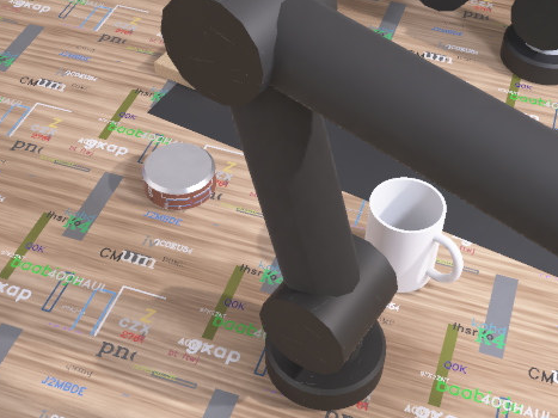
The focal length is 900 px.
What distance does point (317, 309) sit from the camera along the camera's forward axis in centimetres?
76.5

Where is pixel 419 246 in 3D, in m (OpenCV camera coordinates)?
(0.142, 0.038, 0.904)

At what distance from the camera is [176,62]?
25.91 inches

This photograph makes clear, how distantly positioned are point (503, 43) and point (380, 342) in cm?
54.1

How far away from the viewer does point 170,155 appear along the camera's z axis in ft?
3.427

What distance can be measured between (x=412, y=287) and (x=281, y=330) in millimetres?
203

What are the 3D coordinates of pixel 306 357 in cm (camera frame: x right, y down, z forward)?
(2.5, 13.5, 81.3)

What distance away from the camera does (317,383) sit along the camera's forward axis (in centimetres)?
83.7

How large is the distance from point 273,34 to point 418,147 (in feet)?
0.415

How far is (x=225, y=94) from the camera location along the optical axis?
0.649 meters

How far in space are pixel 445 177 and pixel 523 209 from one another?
55 mm

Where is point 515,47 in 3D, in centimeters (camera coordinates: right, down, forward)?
(31.8, -21.7, 120.0)

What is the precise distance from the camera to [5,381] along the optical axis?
2.867ft

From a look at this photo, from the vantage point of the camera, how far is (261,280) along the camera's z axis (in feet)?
3.166

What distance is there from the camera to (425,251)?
3.002 feet

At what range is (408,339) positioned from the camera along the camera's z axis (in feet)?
3.000
